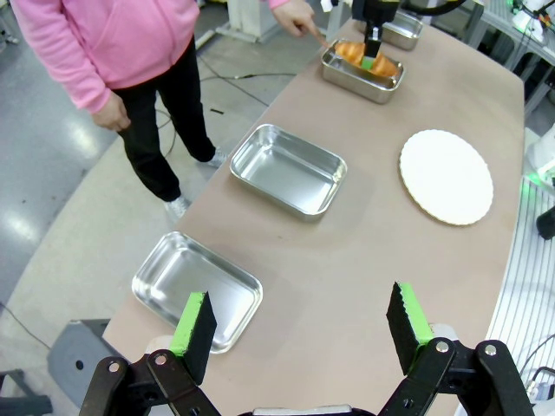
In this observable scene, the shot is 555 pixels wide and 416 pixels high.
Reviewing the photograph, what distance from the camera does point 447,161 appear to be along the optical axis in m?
0.59

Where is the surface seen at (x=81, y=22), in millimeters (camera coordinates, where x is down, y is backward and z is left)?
(-418, -502, 430)

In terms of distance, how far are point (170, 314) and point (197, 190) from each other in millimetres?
1187

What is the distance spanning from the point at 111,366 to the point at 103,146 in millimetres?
1985

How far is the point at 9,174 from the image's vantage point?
1.65 metres

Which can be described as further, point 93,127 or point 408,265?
point 93,127

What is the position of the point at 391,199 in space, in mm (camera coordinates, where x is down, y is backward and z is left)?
(-24, -568, -215)

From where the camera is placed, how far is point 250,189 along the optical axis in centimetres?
57.0

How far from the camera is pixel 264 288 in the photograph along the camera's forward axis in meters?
0.50

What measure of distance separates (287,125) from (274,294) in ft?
1.12

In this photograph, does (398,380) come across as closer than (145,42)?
Yes

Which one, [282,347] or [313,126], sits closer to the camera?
[282,347]

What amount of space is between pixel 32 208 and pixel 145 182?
100.6 centimetres

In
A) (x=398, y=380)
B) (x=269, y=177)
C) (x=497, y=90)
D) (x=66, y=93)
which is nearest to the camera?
(x=398, y=380)

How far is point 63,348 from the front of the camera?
843 millimetres

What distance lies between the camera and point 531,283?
622 millimetres

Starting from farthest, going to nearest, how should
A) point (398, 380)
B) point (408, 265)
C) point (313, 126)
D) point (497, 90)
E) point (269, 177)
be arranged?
1. point (497, 90)
2. point (313, 126)
3. point (269, 177)
4. point (408, 265)
5. point (398, 380)

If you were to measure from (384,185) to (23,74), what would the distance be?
3255 mm

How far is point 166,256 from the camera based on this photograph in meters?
0.49

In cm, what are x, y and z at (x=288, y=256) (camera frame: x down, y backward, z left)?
(7.3, -52.3, -1.8)

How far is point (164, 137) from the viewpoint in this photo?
172.4cm

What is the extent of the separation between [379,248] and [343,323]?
0.15 m

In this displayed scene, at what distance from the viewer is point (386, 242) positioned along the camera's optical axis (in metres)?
0.53
